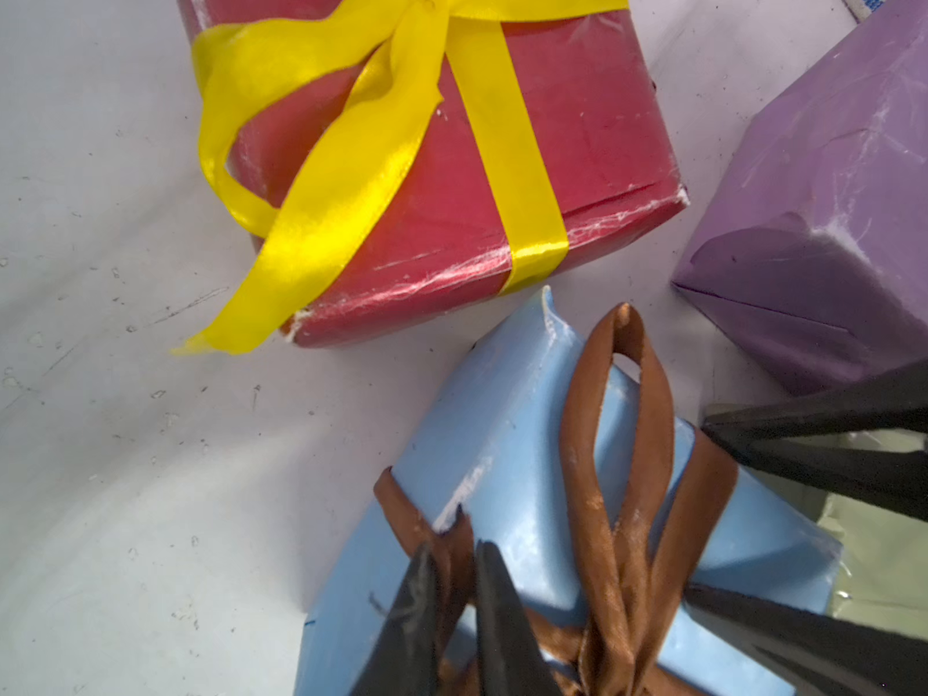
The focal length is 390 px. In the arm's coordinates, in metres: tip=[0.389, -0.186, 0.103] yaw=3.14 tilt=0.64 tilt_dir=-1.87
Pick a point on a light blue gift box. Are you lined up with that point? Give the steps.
Light blue gift box: at (507, 482)
Spot straight below the gripper: (464, 564)
Error right in the picture ≈ 0.012 m
Error up in the picture ≈ 0.017 m
Picture right, in the arm's axes = (cos(yaw), sin(yaw)) = (cos(3.14), sin(3.14)) = (-1.000, 0.002)
Picture up, in the arm's axes = (-sin(yaw), cos(yaw)) = (-0.002, -1.000)
Move = error right · picture right + error up · picture up = 0.012 · (-1.000, 0.002) + 0.017 · (-0.002, -1.000) = (-0.012, -0.017) m
Target = tip + move = (0.389, -0.186) + (-0.012, -0.017) = (0.377, -0.203) m
Length of the move = √((-0.012)² + (-0.017)²) = 0.021 m
Lined up (within 0.02 m)? 0.021 ≥ 0.02, so no
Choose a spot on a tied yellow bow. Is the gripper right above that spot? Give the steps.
Tied yellow bow: at (339, 169)
Spot straight below the gripper: (464, 564)
Error right in the picture ≈ -0.031 m
Error up in the picture ≈ 0.084 m
Picture right, in the arm's axes = (cos(yaw), sin(yaw)) = (cos(3.14), sin(3.14)) = (-1.000, 0.002)
Picture up, in the arm's axes = (-sin(yaw), cos(yaw)) = (-0.002, -1.000)
Move = error right · picture right + error up · picture up = -0.031 · (-1.000, 0.002) + 0.084 · (-0.002, -1.000) = (0.031, -0.084) m
Target = tip + move = (0.389, -0.186) + (0.031, -0.084) = (0.420, -0.270) m
Length of the move = √(0.031² + (-0.084)²) = 0.090 m
Lined up (within 0.02 m)? 0.090 ≥ 0.02, so no
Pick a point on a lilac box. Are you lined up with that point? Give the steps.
Lilac box: at (881, 181)
Spot straight below the gripper: (464, 564)
Error right in the picture ≈ 0.161 m
Error up in the picture ≈ 0.112 m
Picture right, in the arm's axes = (cos(yaw), sin(yaw)) = (cos(3.14), sin(3.14)) = (-1.000, 0.002)
Picture up, in the arm's axes = (-sin(yaw), cos(yaw)) = (-0.002, -1.000)
Move = error right · picture right + error up · picture up = 0.161 · (-1.000, 0.002) + 0.112 · (-0.002, -1.000) = (-0.161, -0.112) m
Target = tip + move = (0.389, -0.186) + (-0.161, -0.112) = (0.228, -0.298) m
Length of the move = √((-0.161)² + (-0.112)²) = 0.196 m
Lined up (within 0.02 m)? 0.196 ≥ 0.02, so no
